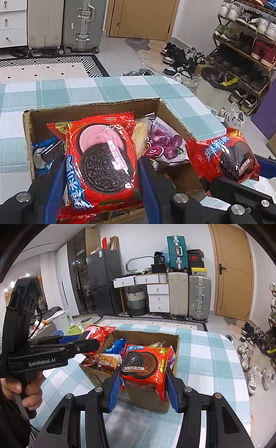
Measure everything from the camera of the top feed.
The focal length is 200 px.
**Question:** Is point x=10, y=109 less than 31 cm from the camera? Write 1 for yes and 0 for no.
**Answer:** 0

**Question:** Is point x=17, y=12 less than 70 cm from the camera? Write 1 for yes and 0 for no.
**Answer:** 0

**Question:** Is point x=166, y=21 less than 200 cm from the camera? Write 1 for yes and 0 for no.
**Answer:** 0

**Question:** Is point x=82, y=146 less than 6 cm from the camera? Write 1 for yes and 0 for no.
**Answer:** 0

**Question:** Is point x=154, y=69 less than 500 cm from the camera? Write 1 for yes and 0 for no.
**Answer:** 1

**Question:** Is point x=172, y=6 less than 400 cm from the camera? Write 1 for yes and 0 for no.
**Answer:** 1

